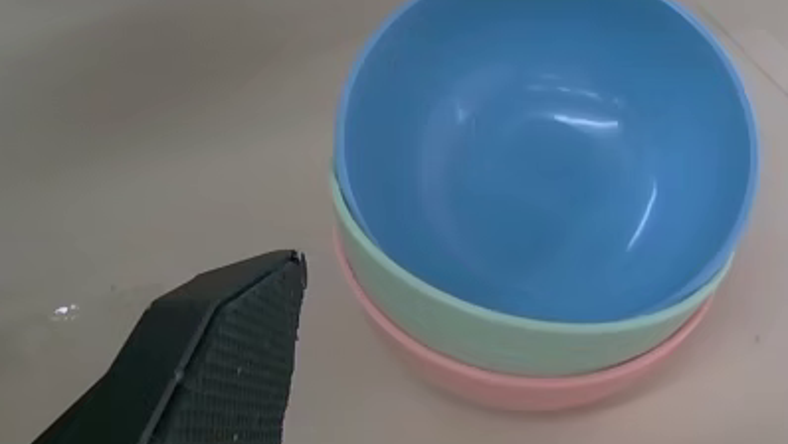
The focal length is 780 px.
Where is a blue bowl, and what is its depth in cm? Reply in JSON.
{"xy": [551, 147], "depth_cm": 30.5}
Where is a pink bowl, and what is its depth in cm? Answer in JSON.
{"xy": [501, 391], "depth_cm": 23.7}
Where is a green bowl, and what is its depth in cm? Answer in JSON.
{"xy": [484, 337], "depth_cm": 21.5}
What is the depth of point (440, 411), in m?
0.277
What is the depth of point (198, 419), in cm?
6.9
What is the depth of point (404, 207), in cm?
28.0
